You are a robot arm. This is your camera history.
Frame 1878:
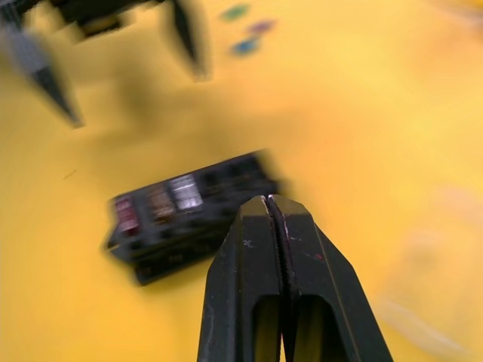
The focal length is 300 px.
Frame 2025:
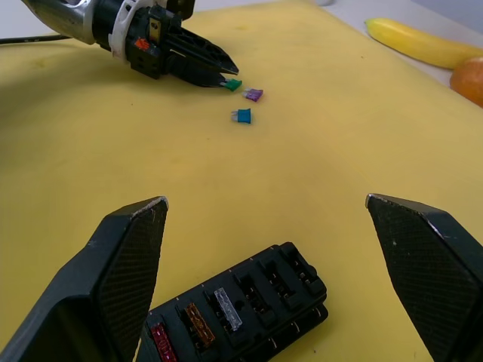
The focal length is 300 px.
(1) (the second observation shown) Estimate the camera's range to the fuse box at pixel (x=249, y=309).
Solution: 13.9 centimetres
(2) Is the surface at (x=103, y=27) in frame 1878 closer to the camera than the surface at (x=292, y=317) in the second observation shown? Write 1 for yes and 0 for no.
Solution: 0
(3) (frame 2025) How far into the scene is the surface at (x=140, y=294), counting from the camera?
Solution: 7.8 centimetres
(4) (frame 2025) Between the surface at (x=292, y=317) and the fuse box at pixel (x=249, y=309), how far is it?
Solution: 2.1 centimetres
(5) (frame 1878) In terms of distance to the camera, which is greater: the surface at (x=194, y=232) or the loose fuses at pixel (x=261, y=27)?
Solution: the loose fuses at pixel (x=261, y=27)
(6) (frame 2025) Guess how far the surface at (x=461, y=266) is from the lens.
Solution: 6.1 centimetres
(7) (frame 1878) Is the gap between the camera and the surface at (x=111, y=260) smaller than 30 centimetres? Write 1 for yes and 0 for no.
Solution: 1
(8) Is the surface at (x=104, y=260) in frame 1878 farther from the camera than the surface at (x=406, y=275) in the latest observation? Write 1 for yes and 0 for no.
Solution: 1
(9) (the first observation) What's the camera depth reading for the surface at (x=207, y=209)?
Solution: 15.7 centimetres
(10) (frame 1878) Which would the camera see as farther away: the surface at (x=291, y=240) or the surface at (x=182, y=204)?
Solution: the surface at (x=182, y=204)
